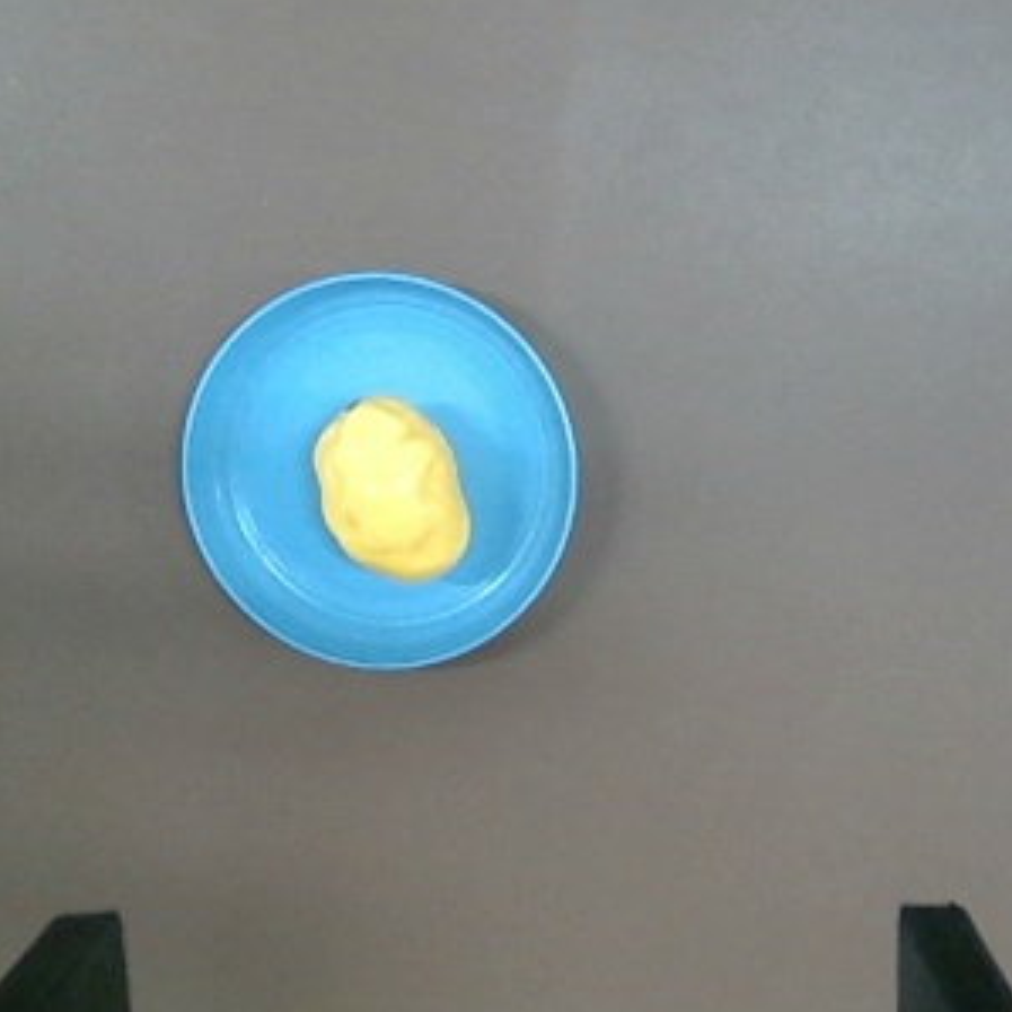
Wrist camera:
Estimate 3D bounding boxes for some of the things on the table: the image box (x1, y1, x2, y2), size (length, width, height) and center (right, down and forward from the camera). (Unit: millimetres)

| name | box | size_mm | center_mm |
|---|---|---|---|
| blue plate | [183, 274, 579, 670] | [196, 193, 20] | [-62, -17, 668] |

